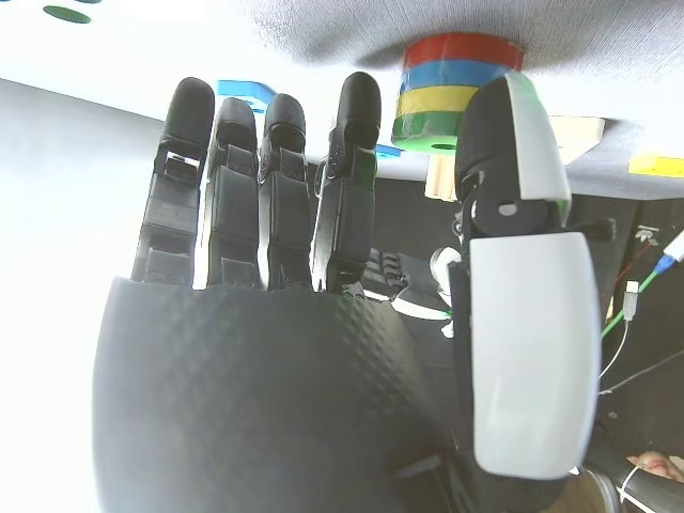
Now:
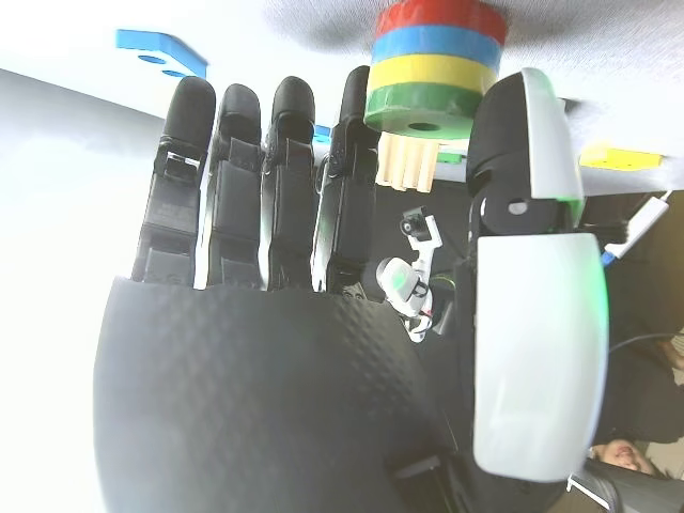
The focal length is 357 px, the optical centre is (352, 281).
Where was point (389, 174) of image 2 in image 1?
[439, 189]
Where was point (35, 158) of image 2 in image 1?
[130, 180]
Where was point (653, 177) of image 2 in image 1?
out of view
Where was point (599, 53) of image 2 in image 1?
[628, 84]
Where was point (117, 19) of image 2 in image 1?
[218, 74]
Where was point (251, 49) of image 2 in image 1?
[322, 91]
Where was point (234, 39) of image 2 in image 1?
[310, 84]
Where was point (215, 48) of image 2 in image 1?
[292, 91]
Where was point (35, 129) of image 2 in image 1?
[131, 156]
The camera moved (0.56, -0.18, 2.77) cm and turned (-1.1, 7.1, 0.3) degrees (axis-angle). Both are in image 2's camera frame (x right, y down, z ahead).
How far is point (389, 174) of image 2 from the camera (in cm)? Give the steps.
Match in image 1: (439, 189)
Lens distortion: small
Without the rotation = (439, 189) rotated by (1.1, -7.1, -0.3) degrees = (393, 183)
Parallax in y = 183 - 174 = 9 px, too small to triangulate
Estimated depth ≈ 22.2 cm
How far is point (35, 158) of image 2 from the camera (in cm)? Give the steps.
Match in image 1: (130, 180)
Lens distortion: too large to triangulate
Estimated depth ≈ 30.2 cm
